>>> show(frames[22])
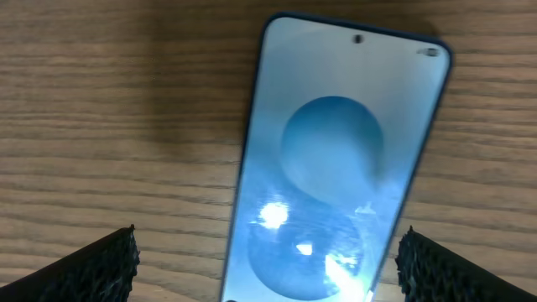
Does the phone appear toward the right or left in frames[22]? right
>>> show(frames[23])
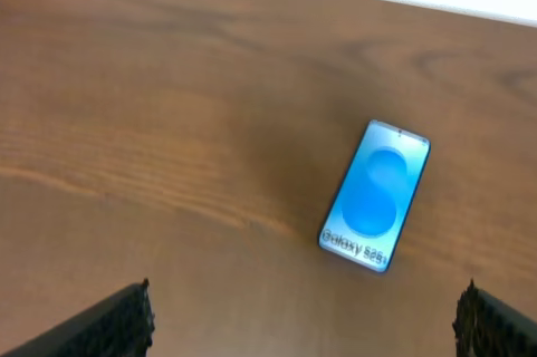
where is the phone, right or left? right
